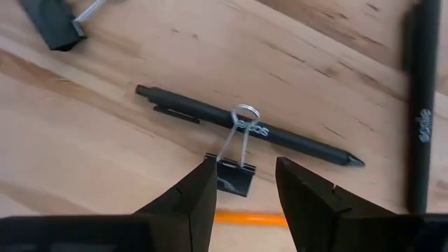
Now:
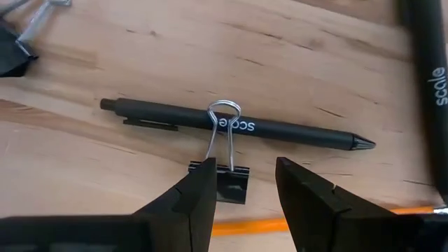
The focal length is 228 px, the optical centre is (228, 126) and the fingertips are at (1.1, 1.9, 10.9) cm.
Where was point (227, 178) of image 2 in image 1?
[236, 173]
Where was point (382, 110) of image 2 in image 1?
[376, 137]
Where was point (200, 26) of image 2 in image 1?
[237, 37]
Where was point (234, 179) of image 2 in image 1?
[242, 175]
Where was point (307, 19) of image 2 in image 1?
[329, 51]
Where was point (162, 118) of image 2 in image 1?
[188, 111]
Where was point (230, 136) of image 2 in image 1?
[246, 136]
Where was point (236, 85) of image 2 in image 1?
[259, 94]
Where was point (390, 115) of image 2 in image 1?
[382, 142]
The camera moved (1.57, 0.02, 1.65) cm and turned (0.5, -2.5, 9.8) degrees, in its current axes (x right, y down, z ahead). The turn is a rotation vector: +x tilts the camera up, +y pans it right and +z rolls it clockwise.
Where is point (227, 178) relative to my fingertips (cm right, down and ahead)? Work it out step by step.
In image 1: (236, 173)
Lens distortion: small
With the camera's turn undone = (236, 173) rotated by (-0.5, 2.5, -9.8) degrees = (254, 172)
Disparity in x = 254 - 227 = 27 px
Pixels from centre = 254 - 228 = 26 px
Depth = (focal length * move right - pixels from centre * move ahead) / disparity = (228 * 1.57 - 26 * 1.65) / 27 = (357.96 - 42.9) / 27 = 315.06 / 27 = 11.7 cm
Right of the camera = (x - centre x) * depth / focal length = (227 - 228) * 11.7 / 228 = -0.1 cm
Down from the camera = (y - centre y) * depth / focal length = (178 - 126) * 11.7 / 228 = 2.7 cm
Offset = (right, down, depth) - fingertips = (-0.1, 2.7, 11.7) - (1.1, 1.9, 10.9) = (-1.2, 0.8, 0.8) cm
Is that point where the fingertips would close? maybe
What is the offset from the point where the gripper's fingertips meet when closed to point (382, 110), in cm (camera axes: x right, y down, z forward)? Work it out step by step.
In image 1: (376, 137)
Lens distortion: small
With the camera's turn undone = (376, 137) rotated by (-0.5, 2.5, -9.8) degrees = (390, 112)
Disparity in x = 390 - 382 = 8 px, too small to triangulate
Depth: about 11.5 cm
Right of the camera = (x - centre x) * depth / focal length = (382 - 228) * 11.5 / 228 = 7.8 cm
Down from the camera = (y - centre y) * depth / focal length = (110 - 126) * 11.5 / 228 = -0.8 cm
Offset = (right, down, depth) - fingertips = (7.8, -0.8, 11.5) - (1.1, 1.9, 10.9) = (6.7, -2.7, 0.6) cm
Is that point where the fingertips would close? no
